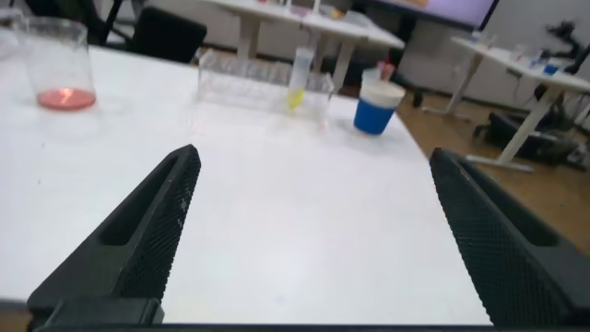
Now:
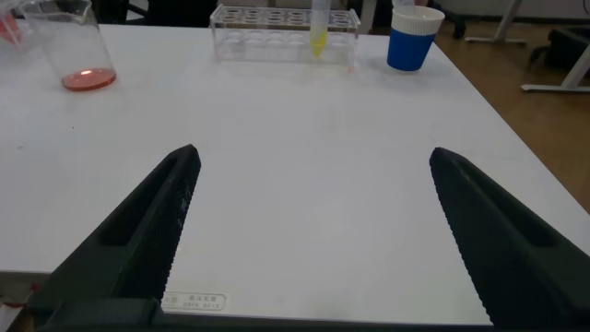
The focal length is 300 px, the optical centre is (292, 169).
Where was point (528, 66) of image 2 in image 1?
[472, 140]
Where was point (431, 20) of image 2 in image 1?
[394, 97]
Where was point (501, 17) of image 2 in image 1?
[451, 94]
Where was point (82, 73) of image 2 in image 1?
[61, 91]
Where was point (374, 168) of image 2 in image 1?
[335, 219]
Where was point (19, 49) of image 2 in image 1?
out of view
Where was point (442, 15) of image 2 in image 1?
[403, 92]
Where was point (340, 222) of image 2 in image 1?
[300, 268]
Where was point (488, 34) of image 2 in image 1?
[440, 107]
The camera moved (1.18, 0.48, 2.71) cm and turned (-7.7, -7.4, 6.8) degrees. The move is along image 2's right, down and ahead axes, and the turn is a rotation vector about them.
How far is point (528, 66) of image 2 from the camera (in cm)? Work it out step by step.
In image 1: (472, 140)
Lens distortion: small
Corrected for the turn = (472, 140) rotated by (7.7, 7.4, -6.8) degrees = (528, 67)
Shift in y = 67 - 66 = 1 px, too small to triangulate
Depth ~ 232.0 cm
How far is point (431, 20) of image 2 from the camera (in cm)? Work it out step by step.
In image 1: (394, 97)
Lens distortion: small
Corrected for the turn = (394, 97) rotated by (7.7, 7.4, -6.8) degrees = (433, 32)
Shift in y = 32 - 20 = 12 px
Pixels from centre = 32 - 169 = -137 px
Depth = (focal length * move down - pixels from centre * move ahead) / shift = (300 * 0.48 - (-137) * 2.71) / 12 = (144 - (-371.27)) / 12 = 515.27 / 12 = 42.9 cm
